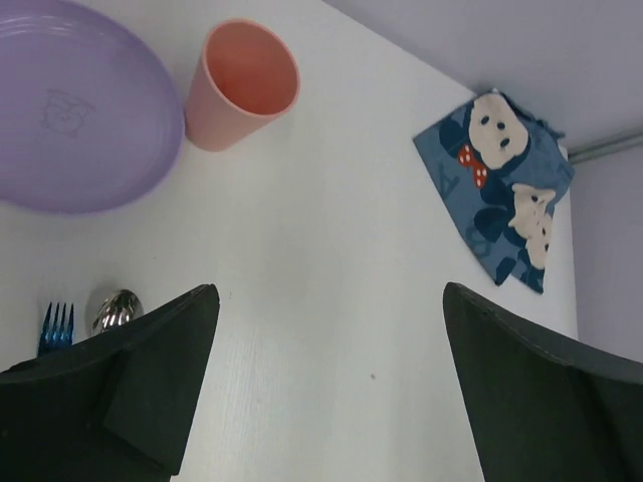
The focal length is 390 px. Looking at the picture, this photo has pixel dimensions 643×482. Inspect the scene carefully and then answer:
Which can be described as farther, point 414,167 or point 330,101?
point 414,167

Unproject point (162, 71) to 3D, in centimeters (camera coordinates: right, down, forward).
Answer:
(-16.6, -17.2, 39.3)

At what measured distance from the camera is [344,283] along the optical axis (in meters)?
0.49

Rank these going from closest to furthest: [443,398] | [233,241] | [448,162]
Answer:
[233,241] < [443,398] < [448,162]

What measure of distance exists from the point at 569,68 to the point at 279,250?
60.3 centimetres

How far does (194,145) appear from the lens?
412 millimetres

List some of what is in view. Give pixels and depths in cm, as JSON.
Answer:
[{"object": "round purple plate", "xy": [70, 111], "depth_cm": 35.7}, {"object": "tapered pink cup", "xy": [246, 84], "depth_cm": 38.0}]

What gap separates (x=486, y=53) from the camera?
2.125 feet

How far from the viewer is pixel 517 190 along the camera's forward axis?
2.363 ft

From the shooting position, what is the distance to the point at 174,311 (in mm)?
111

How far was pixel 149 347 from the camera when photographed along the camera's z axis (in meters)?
0.09

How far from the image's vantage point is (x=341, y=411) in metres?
0.46

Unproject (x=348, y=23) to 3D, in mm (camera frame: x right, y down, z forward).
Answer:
(31, -314, 562)

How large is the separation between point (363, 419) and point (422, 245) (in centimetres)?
25.2

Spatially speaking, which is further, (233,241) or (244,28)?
(233,241)

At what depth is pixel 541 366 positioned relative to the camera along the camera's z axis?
79mm

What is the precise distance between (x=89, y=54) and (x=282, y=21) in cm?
23.7

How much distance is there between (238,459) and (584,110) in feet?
2.85
